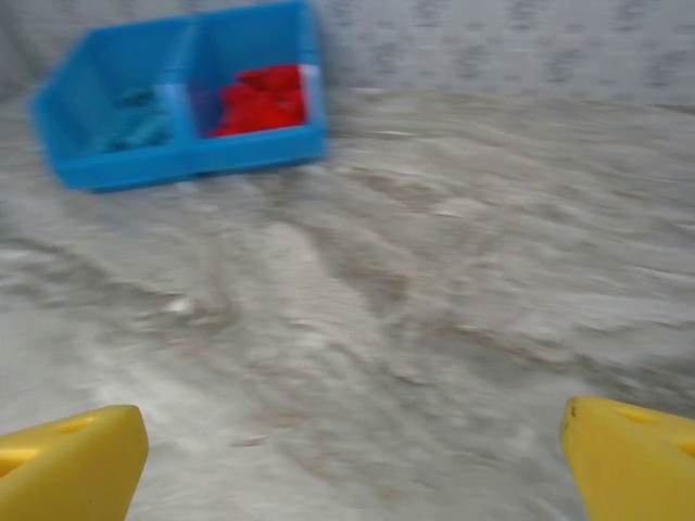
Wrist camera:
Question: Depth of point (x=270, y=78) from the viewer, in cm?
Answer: 59.1

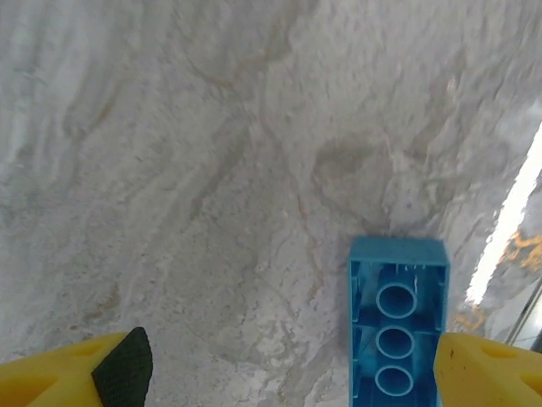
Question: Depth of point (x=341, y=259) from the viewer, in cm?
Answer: 15.2

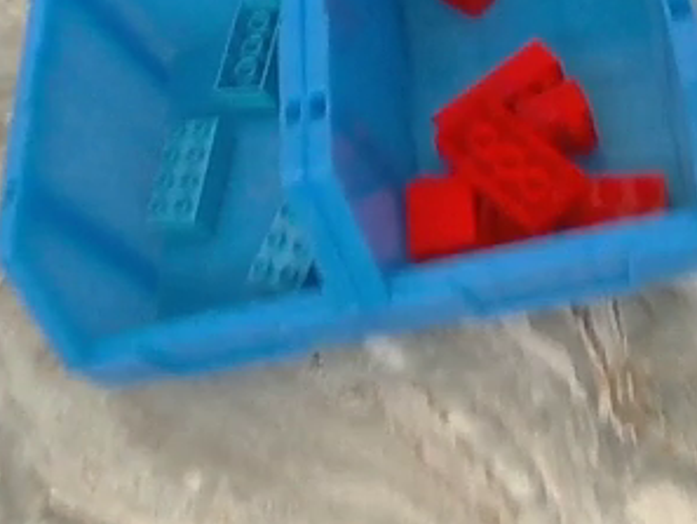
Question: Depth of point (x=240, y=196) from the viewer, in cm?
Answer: 50.8

